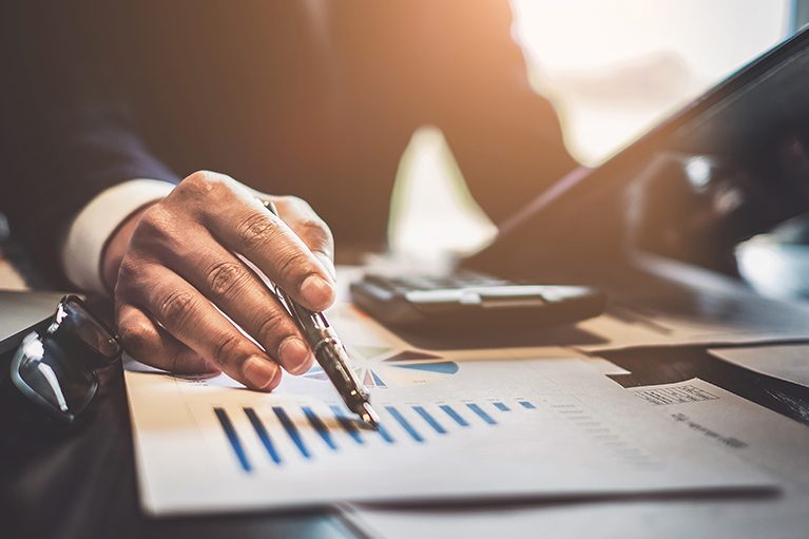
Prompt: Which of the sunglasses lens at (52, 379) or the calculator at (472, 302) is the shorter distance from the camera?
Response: the sunglasses lens

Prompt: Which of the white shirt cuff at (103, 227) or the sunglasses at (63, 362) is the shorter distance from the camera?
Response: the sunglasses

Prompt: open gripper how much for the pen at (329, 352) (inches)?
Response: roughly 0.5 inches

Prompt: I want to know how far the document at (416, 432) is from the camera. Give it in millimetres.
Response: roughly 412 millimetres

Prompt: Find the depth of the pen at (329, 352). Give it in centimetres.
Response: roughly 44.6 centimetres

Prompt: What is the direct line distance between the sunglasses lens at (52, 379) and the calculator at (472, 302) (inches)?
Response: roughly 9.6 inches

